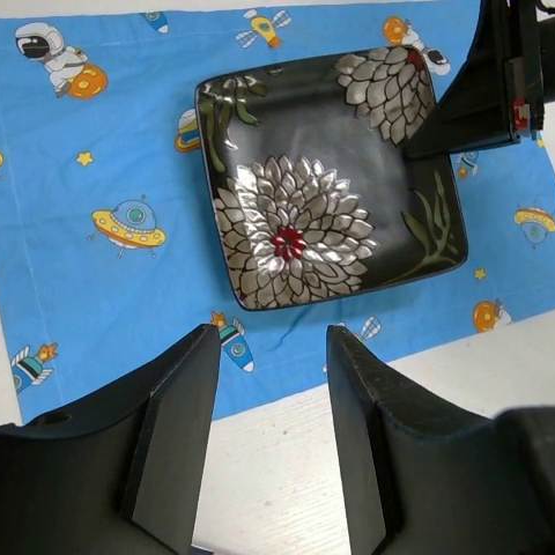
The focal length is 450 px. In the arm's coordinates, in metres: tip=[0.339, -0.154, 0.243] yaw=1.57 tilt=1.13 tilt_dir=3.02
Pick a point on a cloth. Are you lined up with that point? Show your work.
Cloth: pixel (74, 104)
Going straight down, the gripper lands at: (208, 365)
Gap right in the image ~ -0.119 m
Gap up in the image ~ 0.210 m
Image right, in the arm's axes = (cos(yaw), sin(yaw)) = (cos(1.57), sin(1.57)) = (0.001, 1.000)
Image up, in the arm's axes = (-sin(yaw), cos(yaw)) = (-1.000, 0.001)
Move = gap right * image right + gap up * image up = -0.119 * (0.001, 1.000) + 0.210 * (-1.000, 0.001) = (-0.210, -0.119) m
Target = tip + move = (0.339, -0.154) + (-0.210, -0.119) = (0.129, -0.273) m
Distance to move = sqrt((-0.210)**2 + (-0.119)**2) = 0.241 m
Lined up (within 0.02 m)? 0.241 >= 0.02, so no
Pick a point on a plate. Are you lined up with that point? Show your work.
Plate: pixel (326, 214)
Going straight down, the gripper lands at: (208, 365)
Gap right in the image ~ 0.086 m
Gap up in the image ~ 0.119 m
Image right, in the arm's axes = (cos(yaw), sin(yaw)) = (cos(1.57), sin(1.57)) = (0.001, 1.000)
Image up, in the arm's axes = (-sin(yaw), cos(yaw)) = (-1.000, 0.001)
Move = gap right * image right + gap up * image up = 0.086 * (0.001, 1.000) + 0.119 * (-1.000, 0.001) = (-0.119, 0.086) m
Target = tip + move = (0.339, -0.154) + (-0.119, 0.086) = (0.220, -0.068) m
Distance to move = sqrt((-0.119)**2 + 0.086**2) = 0.147 m
Lined up (within 0.02 m)? 0.147 >= 0.02, so no
